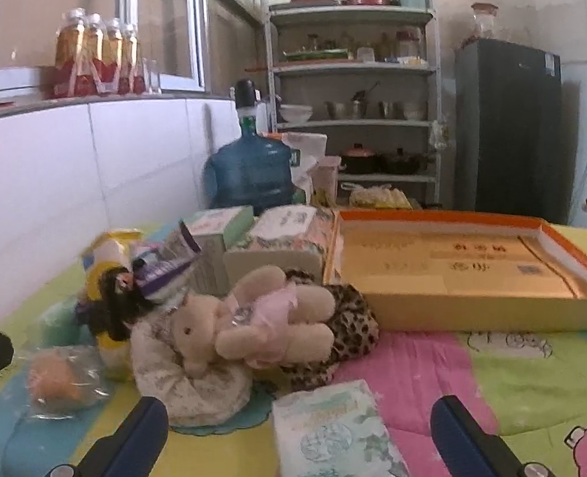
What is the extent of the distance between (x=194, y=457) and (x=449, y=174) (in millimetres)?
2386

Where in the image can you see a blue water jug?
(251,177)

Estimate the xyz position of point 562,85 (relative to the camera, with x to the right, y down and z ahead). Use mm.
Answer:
(1717, -1110, 1640)

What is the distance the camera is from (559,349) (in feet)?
0.696

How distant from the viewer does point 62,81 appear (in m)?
0.491

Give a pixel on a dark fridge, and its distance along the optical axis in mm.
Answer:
(505, 127), 1682 mm

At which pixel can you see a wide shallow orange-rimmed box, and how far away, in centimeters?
(477, 265), 35.1 centimeters

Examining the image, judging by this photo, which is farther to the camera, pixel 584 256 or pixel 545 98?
pixel 545 98

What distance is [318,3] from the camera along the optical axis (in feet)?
5.939

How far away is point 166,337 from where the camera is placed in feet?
0.698

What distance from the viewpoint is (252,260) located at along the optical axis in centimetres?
30.1

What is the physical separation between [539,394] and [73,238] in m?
0.653

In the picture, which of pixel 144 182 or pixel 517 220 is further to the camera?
pixel 144 182

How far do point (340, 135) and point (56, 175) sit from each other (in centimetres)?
203.9

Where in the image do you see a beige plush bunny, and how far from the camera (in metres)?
(248,322), 0.197 metres

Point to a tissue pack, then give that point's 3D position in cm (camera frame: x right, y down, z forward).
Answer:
(339, 451), at (2.1, 9.6, 13.7)

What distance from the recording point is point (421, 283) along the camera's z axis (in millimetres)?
319

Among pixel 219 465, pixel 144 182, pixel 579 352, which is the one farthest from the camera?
pixel 144 182

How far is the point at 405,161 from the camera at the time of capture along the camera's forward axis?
208.8 cm

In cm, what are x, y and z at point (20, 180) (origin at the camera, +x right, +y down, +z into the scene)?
(-39.9, -10.6, 39.9)

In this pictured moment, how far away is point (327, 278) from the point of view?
0.299 meters

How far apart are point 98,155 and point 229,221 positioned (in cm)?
43.1

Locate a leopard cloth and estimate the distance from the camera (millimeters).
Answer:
(352, 333), 231 millimeters
